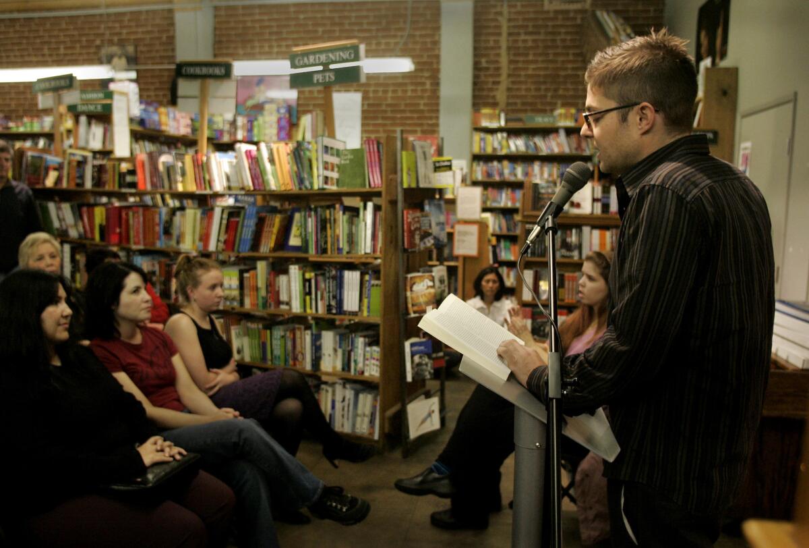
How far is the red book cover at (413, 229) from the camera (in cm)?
362.1
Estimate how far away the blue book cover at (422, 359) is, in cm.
362.3
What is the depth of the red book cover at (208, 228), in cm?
427.7
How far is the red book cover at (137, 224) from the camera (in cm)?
491.8
